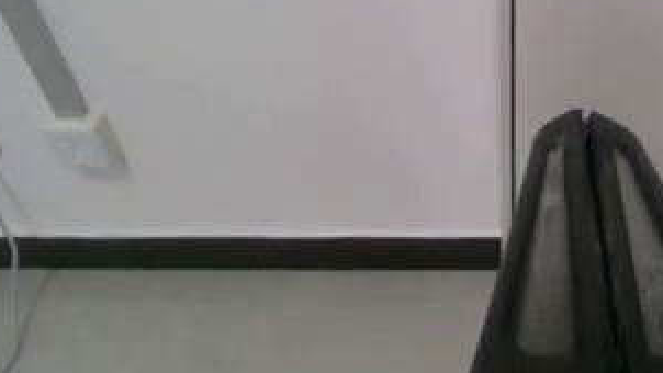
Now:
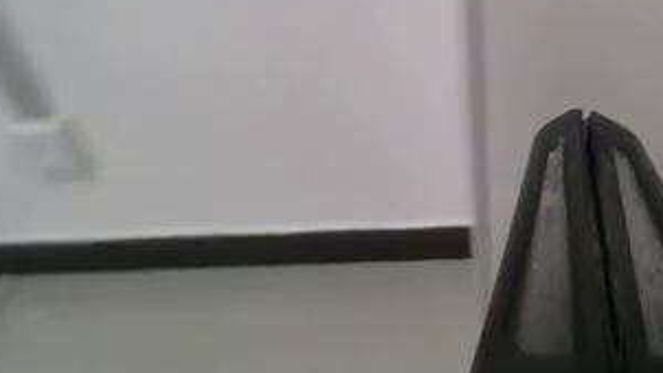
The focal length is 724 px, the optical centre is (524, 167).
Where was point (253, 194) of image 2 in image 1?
[283, 197]
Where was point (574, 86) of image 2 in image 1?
[608, 99]
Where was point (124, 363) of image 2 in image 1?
[150, 361]
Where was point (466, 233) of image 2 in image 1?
[498, 244]
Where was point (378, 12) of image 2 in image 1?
[414, 19]
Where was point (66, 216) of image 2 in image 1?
[100, 212]
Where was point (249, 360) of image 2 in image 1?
[273, 364]
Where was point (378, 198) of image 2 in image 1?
[408, 206]
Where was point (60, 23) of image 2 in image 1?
[99, 22]
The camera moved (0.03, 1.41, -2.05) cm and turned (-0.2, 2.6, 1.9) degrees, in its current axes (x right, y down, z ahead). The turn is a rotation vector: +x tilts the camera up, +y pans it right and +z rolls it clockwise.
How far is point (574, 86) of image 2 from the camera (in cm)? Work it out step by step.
Match in image 1: (608, 99)
Lens distortion: small
With the camera's turn undone = (608, 99) rotated by (0.2, -2.6, -1.9) degrees = (573, 95)
Parallax in y = 95 - 86 = 9 px, too small to triangulate
Estimated depth ≈ 62.3 cm
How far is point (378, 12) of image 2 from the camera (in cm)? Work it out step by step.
Match in image 1: (414, 19)
Lens distortion: small
With the camera's turn undone = (414, 19) rotated by (0.2, -2.6, -1.9) degrees = (375, 19)
Parallax in y = 19 - 12 = 7 px, too small to triangulate
Estimated depth ≈ 87.7 cm
